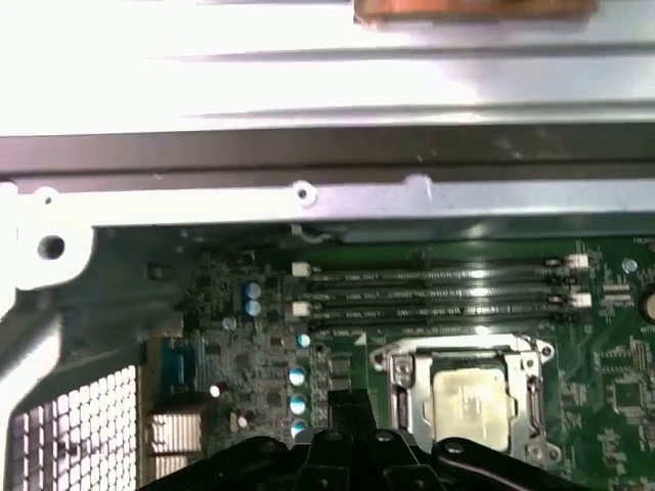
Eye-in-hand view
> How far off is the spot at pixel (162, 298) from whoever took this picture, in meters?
0.157 m
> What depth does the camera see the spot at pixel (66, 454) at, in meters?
0.134 m
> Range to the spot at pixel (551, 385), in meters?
0.224 m
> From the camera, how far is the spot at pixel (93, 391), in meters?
0.151 m
